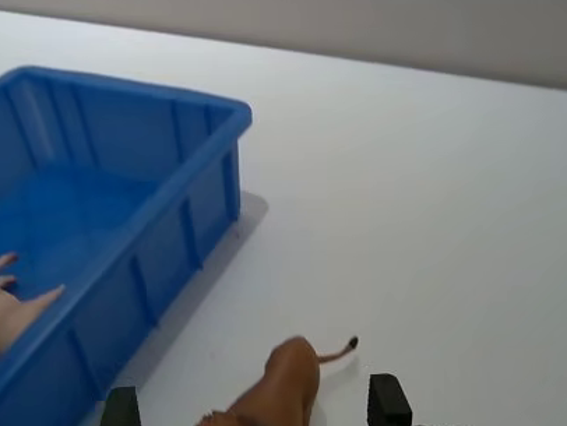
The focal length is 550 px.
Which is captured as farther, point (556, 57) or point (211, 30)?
point (211, 30)

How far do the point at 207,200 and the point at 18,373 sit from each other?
0.145 m

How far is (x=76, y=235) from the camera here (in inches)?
13.15

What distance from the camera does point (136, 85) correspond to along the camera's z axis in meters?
0.342

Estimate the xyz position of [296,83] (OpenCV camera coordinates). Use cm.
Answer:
(1.1, -11.4, 49.8)

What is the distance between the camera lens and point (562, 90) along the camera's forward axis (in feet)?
1.577

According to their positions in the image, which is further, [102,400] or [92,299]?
[102,400]

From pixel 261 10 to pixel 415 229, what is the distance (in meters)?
0.305

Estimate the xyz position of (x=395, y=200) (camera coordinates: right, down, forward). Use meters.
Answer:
(0.072, -0.008, 0.365)

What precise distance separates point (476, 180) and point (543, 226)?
5.5 centimetres

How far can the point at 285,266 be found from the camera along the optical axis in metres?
0.318

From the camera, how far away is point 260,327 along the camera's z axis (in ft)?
0.931

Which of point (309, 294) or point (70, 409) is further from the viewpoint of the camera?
point (309, 294)

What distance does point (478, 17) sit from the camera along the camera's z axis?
0.475 metres

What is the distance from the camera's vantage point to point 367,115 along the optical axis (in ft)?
1.480

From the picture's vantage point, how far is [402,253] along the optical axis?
326mm

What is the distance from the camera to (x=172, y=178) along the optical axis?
26.4cm

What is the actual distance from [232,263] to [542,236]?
0.602 ft

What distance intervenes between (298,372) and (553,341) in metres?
0.148

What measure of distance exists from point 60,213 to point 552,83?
15.92 inches

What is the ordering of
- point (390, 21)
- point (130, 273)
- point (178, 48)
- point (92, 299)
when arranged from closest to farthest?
point (92, 299), point (130, 273), point (390, 21), point (178, 48)

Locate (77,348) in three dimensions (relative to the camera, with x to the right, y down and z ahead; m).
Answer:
(-0.086, 0.056, 0.218)

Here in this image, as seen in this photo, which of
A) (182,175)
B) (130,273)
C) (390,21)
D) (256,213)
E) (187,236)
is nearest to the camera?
(130,273)
